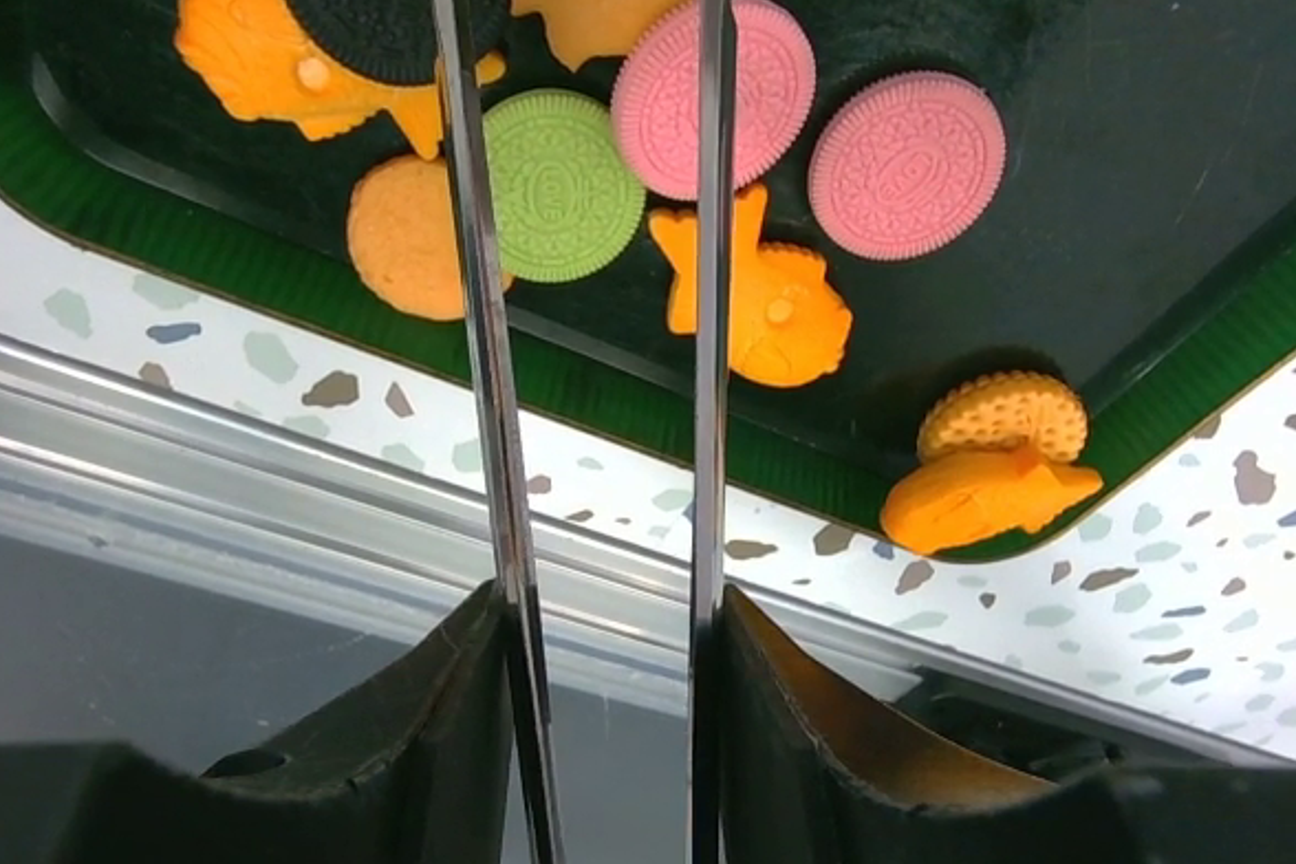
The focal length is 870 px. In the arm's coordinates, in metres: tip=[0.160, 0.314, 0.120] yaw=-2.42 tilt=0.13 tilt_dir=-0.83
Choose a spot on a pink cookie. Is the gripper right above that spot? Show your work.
Pink cookie: at (768, 84)
Where the gripper would land: (617, 284)
Gap right in the image: about 0.032 m
Gap up in the image: about 0.056 m
Image right, in the arm's axes = (cos(yaw), sin(yaw)) = (cos(-2.42), sin(-2.42)) = (-0.751, -0.661)
Image up, in the arm's axes = (-sin(yaw), cos(yaw)) = (0.661, -0.751)
Move = gap right * image right + gap up * image up = 0.032 * (-0.751, -0.661) + 0.056 * (0.661, -0.751) = (0.013, -0.063) m
Target = tip + move = (0.160, 0.314) + (0.013, -0.063) = (0.173, 0.251) m
Length of the move = sqrt(0.013^2 + (-0.063)^2) = 0.064 m
Lined up (within 0.02 m)? 0.064 >= 0.02, so no
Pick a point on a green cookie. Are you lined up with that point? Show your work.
Green cookie: at (563, 184)
Where the gripper would land: (617, 284)
Gap right in the image: about -0.012 m
Gap up in the image: about 0.033 m
Image right, in the arm's axes = (cos(yaw), sin(yaw)) = (cos(-2.42), sin(-2.42)) = (-0.751, -0.661)
Image up, in the arm's axes = (-sin(yaw), cos(yaw)) = (0.661, -0.751)
Move = gap right * image right + gap up * image up = -0.012 * (-0.751, -0.661) + 0.033 * (0.661, -0.751) = (0.031, -0.017) m
Target = tip + move = (0.160, 0.314) + (0.031, -0.017) = (0.191, 0.297) m
Length of the move = sqrt(0.031^2 + (-0.017)^2) = 0.035 m
Lined up (within 0.02 m)? 0.035 >= 0.02, so no
